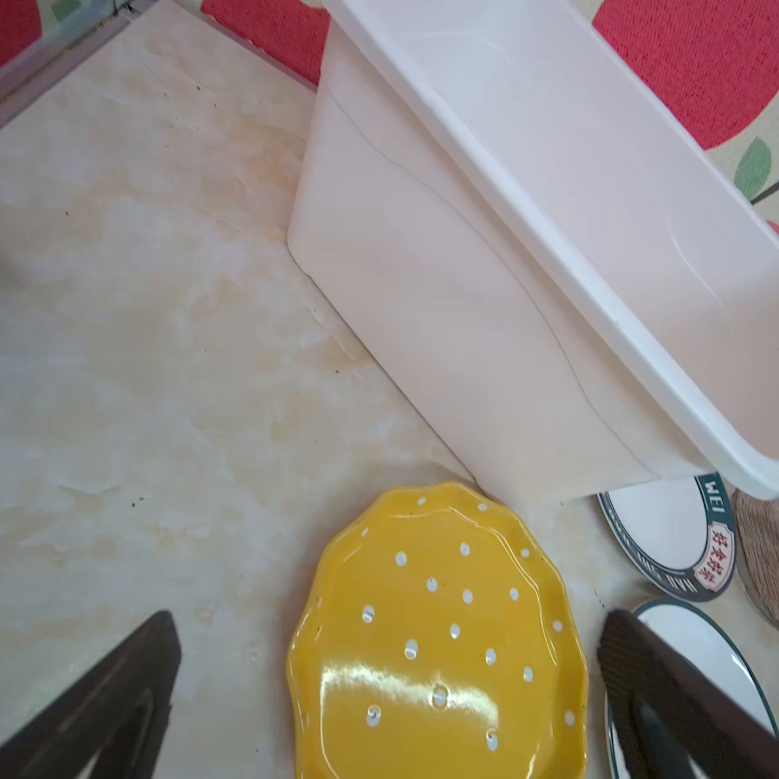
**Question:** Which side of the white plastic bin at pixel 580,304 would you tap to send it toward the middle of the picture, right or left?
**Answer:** Right.

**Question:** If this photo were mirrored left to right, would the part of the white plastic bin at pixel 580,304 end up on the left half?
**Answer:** Yes.

